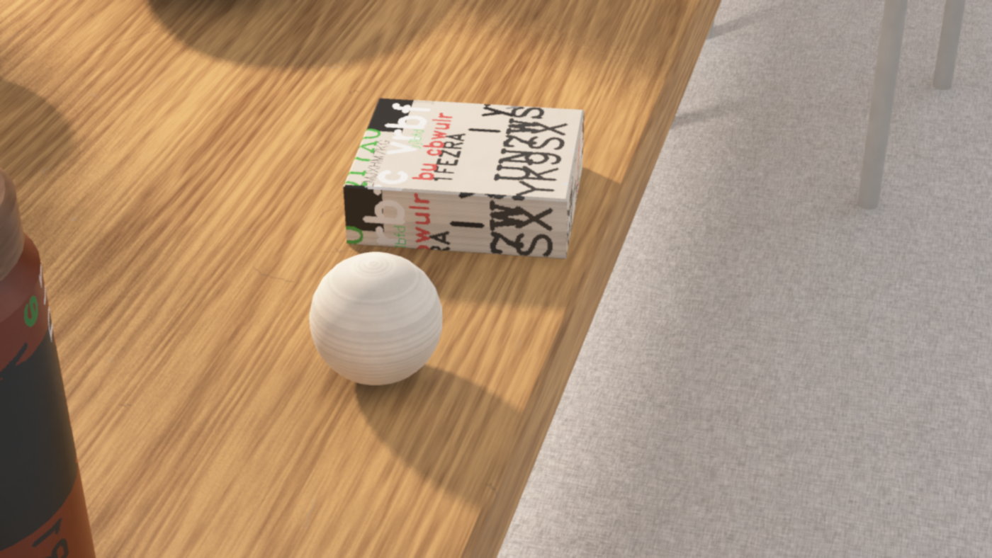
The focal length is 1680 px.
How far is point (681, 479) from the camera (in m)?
1.78
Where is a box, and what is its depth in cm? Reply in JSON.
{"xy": [466, 178], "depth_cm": 60.7}
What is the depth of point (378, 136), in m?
0.63
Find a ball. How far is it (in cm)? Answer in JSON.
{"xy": [375, 319], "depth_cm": 52.1}
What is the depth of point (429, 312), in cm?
53.1
